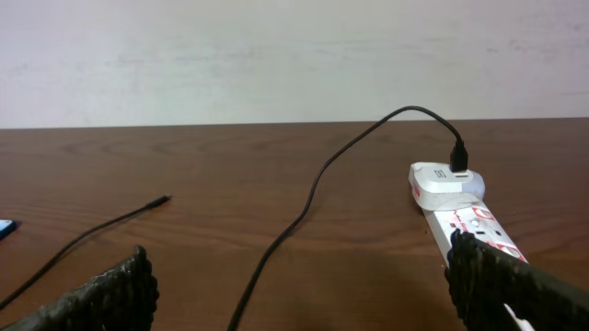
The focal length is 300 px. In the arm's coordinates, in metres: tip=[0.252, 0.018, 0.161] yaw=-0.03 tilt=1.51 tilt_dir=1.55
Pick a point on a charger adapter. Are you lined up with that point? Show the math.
Charger adapter: pixel (442, 180)
Where the gripper would land if it went straight down: below the picture
Error right in the picture ≈ 0.154 m
Error up in the picture ≈ 0.207 m
Picture right, in the arm's axes = (cos(yaw), sin(yaw)) = (cos(-0.03), sin(-0.03)) = (1.000, -0.030)
Picture up, in the arm's axes = (-sin(yaw), cos(yaw)) = (0.030, 1.000)
Move = error right · picture right + error up · picture up = 0.154 · (1.000, -0.030) + 0.207 · (0.030, 1.000) = (0.160, 0.202) m
Goal = tip + move = (0.252, 0.018) + (0.160, 0.202) = (0.412, 0.220) m
Distance to move = √(0.160² + 0.202²) = 0.258 m
Lined up (within 0.02 m)? 0.258 ≥ 0.02, so no
